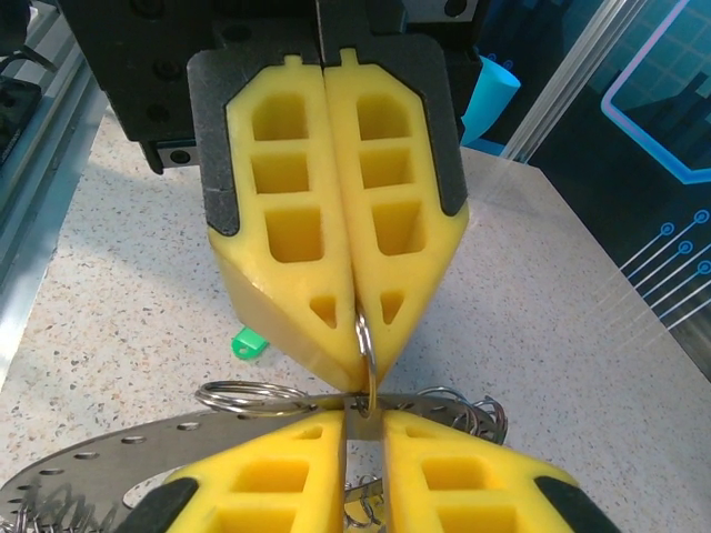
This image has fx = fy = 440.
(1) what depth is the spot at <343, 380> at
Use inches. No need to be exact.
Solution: 3in
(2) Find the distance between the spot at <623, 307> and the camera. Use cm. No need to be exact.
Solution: 58cm
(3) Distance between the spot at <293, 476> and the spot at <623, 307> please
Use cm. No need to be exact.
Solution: 63cm
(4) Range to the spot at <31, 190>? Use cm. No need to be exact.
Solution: 36cm
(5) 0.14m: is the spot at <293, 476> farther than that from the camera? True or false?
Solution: false
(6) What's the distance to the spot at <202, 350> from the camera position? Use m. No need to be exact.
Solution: 0.31m
